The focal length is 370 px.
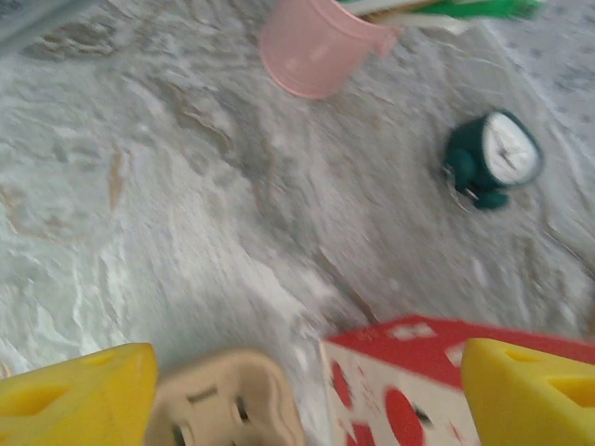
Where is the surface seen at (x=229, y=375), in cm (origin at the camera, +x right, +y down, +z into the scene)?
(-5.4, 11.3, 26.9)

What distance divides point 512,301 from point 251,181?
32.8cm

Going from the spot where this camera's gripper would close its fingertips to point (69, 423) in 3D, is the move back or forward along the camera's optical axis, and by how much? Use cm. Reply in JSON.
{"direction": "back", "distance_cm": 3.2}

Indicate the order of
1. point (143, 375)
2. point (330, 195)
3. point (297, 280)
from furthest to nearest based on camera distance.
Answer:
point (330, 195) → point (297, 280) → point (143, 375)

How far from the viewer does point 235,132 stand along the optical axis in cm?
32.0

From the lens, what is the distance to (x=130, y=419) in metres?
0.081

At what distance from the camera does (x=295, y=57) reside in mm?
306

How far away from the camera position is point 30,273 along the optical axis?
0.249 metres

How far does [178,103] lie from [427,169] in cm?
25.9

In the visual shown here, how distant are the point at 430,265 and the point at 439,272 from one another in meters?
0.013

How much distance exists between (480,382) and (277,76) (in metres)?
0.310

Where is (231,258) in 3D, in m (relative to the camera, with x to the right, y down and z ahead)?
(-0.059, 0.029, 0.303)

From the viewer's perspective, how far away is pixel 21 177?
0.255 m

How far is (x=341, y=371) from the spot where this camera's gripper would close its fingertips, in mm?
218

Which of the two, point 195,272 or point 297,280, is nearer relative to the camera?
point 195,272

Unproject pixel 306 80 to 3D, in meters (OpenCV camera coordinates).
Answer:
(0.004, -0.129, 0.327)

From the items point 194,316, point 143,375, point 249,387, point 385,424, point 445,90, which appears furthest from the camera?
point 445,90

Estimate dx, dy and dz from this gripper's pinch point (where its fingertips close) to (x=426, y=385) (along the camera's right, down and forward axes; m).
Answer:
(0.067, 0.054, 0.107)

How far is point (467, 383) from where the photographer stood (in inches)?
3.59

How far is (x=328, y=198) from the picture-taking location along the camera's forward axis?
0.346m

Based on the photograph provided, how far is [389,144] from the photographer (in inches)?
15.01

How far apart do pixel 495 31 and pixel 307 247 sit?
406 millimetres

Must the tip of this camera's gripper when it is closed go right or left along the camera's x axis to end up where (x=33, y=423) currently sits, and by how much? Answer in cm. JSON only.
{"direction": "left", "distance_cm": 4.4}

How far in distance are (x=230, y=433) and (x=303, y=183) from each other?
8.33 inches

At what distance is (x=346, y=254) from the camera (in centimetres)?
34.4

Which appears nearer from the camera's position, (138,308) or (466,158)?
(138,308)

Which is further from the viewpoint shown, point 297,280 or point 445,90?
point 445,90
